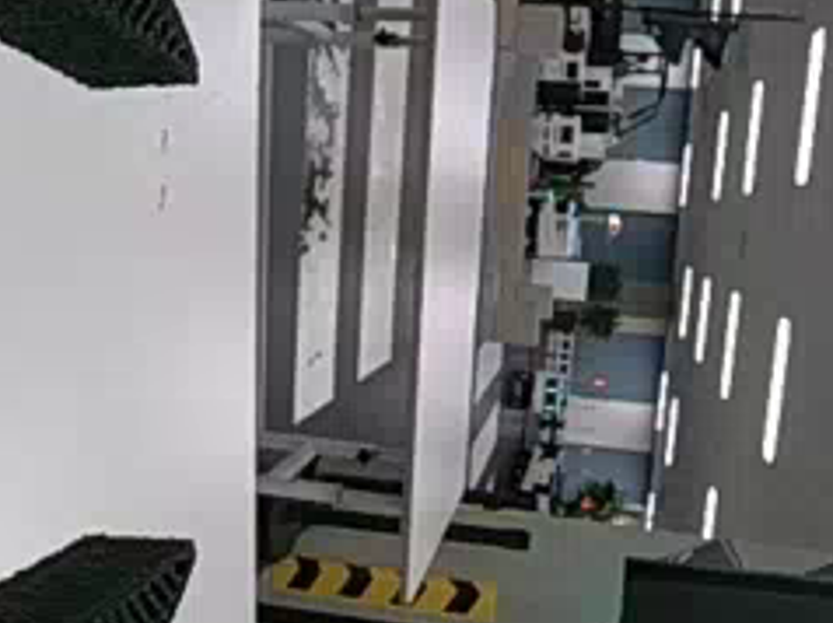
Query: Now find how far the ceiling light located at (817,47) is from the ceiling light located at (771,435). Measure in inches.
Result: About 131.4 inches.
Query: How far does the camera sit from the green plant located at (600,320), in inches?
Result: About 492.7 inches.
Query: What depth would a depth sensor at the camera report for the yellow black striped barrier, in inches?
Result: About 102.3 inches.
